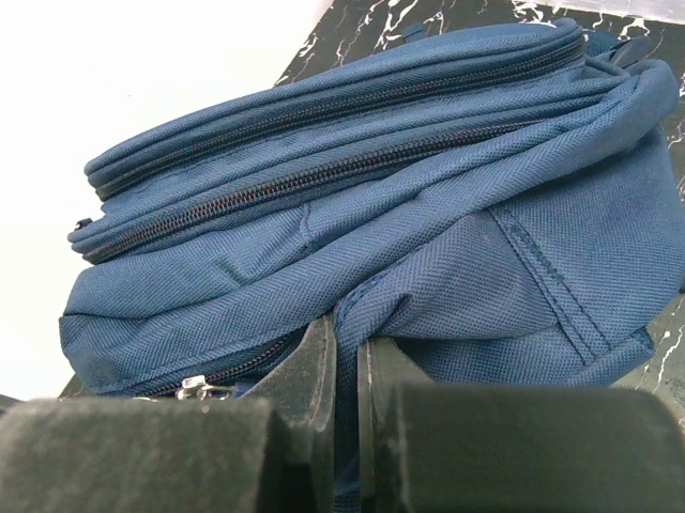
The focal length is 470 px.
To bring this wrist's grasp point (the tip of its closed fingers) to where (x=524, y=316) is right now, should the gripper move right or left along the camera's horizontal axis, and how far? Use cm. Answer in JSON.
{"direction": "right", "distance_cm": 5.3}

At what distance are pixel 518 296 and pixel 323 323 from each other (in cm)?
5.4

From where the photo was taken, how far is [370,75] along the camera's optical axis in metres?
0.154

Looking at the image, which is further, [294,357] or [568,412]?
[294,357]

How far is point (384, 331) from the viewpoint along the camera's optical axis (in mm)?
117

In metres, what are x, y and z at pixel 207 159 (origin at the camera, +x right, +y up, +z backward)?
(-0.046, 0.033, -0.161)

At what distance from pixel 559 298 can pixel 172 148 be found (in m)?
0.131

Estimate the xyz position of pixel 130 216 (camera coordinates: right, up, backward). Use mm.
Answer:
(-70, 13, -155)

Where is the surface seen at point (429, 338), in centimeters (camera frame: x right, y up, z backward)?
(2.3, -2.1, -12.1)

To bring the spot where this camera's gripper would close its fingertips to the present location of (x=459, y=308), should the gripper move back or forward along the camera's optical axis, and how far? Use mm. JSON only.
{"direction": "back", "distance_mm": 28}

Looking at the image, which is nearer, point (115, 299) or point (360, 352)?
point (360, 352)

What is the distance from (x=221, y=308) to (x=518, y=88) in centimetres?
11.7

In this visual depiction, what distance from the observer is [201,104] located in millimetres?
585

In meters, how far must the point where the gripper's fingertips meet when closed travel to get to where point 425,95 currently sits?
0.079

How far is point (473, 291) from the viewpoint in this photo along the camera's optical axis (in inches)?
4.79

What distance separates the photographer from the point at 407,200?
5.28 inches

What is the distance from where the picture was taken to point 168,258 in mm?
150

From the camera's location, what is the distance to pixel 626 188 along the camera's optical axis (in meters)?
0.139

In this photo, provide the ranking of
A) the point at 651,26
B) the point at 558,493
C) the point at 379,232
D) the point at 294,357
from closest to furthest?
the point at 558,493 < the point at 294,357 < the point at 379,232 < the point at 651,26

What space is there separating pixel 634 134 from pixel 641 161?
12 millimetres

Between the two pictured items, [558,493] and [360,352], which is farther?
[360,352]

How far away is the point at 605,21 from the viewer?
46.6cm

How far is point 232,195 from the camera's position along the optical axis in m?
0.147

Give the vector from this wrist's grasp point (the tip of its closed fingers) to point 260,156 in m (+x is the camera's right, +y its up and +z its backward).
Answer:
(-0.024, 0.052, -0.004)

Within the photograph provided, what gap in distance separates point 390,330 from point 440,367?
0.075 ft

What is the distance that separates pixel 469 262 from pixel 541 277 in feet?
0.076

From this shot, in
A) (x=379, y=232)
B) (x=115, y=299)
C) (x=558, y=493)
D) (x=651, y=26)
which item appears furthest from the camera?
(x=651, y=26)
